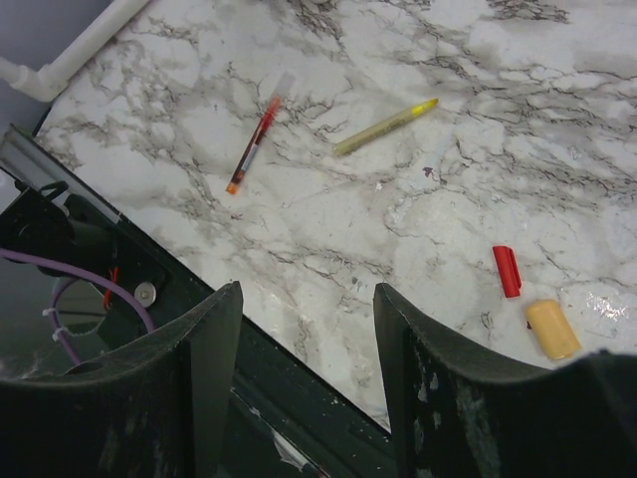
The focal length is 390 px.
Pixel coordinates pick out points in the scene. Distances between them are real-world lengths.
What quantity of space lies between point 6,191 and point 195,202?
0.546ft

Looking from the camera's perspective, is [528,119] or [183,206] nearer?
[528,119]

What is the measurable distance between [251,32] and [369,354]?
0.376 metres

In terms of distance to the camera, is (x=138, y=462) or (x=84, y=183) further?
(x=84, y=183)

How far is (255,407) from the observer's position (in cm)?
36.9

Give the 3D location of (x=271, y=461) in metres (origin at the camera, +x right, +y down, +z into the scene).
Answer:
(-0.046, 0.201, 0.354)

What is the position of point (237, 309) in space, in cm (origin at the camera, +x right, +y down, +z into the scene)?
(-3.1, 2.5, 14.3)

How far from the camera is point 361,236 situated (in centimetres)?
36.1

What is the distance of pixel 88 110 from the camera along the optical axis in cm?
52.2

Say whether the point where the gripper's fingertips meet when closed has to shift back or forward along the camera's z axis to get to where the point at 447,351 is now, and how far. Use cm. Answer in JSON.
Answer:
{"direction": "back", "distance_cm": 6.8}

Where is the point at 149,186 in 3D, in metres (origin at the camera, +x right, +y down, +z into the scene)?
(-0.204, -0.066, 0.461)

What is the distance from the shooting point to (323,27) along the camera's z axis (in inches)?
16.25

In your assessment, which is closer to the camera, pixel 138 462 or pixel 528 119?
pixel 138 462

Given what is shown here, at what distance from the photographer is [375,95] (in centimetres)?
37.9

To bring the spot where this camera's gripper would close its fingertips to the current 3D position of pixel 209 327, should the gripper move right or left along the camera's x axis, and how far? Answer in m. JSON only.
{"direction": "left", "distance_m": 0.025}

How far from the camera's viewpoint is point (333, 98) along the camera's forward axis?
39.5cm

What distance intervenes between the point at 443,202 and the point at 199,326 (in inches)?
11.11

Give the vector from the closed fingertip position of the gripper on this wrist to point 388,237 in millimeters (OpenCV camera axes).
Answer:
(66, -23, 203)

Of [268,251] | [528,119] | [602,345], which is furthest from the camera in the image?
[268,251]

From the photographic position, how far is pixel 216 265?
1.349ft

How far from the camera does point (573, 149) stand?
0.311 m

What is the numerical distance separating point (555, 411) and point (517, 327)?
0.301 meters

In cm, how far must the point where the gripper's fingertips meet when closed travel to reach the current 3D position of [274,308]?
23.9

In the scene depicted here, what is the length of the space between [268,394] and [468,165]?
27.7cm

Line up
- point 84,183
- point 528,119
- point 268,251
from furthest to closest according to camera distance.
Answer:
point 84,183 → point 268,251 → point 528,119

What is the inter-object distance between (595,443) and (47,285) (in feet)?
1.939

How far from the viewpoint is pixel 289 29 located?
0.428m
